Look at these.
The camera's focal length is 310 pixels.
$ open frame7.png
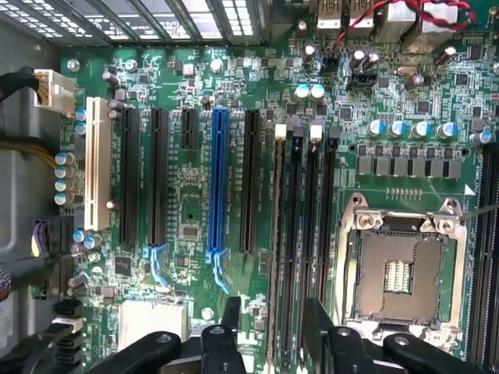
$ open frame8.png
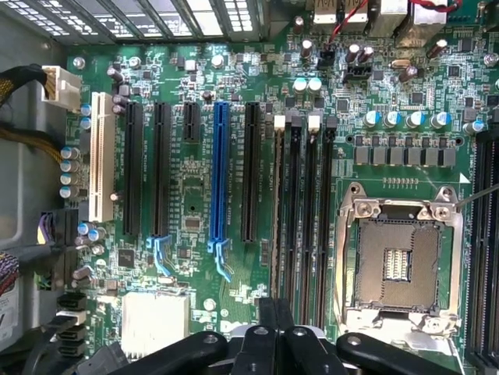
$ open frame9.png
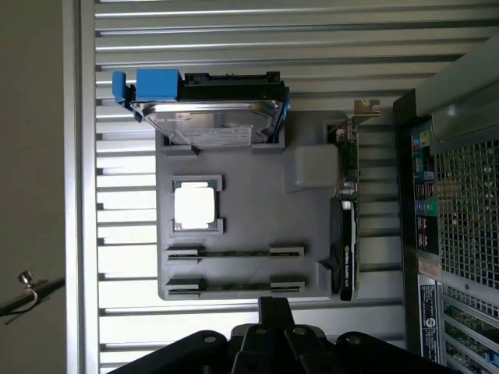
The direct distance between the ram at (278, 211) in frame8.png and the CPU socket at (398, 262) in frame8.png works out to 83 millimeters.
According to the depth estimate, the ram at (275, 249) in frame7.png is 199 millimeters from the camera.
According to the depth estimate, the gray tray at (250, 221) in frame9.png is 341 millimeters from the camera.
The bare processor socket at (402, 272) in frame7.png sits 192 millimeters from the camera.
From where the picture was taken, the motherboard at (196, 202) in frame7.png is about 206 millimeters away.
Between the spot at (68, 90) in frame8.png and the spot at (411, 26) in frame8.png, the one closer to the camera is the spot at (411, 26) in frame8.png.
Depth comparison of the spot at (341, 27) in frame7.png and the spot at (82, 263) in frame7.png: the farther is the spot at (82, 263) in frame7.png.
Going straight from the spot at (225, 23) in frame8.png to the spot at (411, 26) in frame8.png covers 107 millimeters.
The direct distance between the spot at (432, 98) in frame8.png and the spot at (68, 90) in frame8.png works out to 237 millimeters.
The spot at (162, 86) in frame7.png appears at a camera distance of 204 millimeters.
